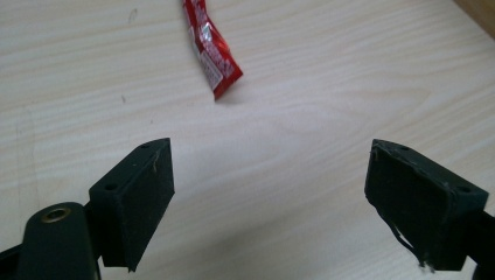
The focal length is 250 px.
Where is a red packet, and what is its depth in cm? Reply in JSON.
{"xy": [222, 70], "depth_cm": 16.8}
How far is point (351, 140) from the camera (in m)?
0.164
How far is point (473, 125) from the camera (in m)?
0.173
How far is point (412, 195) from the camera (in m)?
0.075
